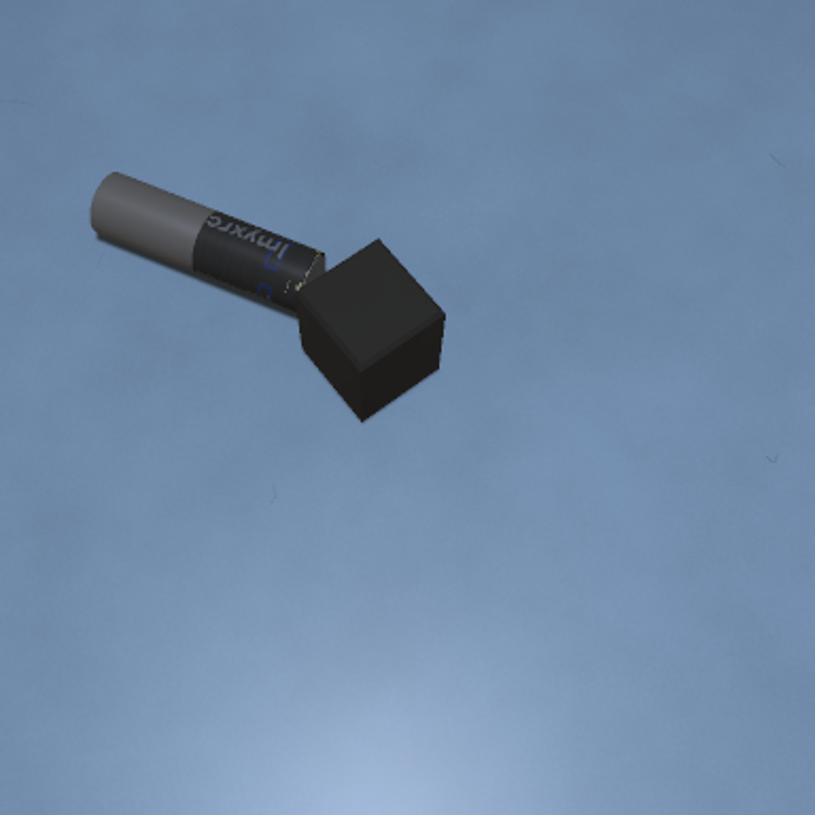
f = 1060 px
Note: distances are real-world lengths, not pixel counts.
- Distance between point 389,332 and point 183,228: 71 millimeters
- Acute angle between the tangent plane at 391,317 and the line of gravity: 90°
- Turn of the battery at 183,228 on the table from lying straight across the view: 23°
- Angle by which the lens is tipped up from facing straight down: 23°
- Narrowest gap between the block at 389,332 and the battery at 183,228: 7 millimeters
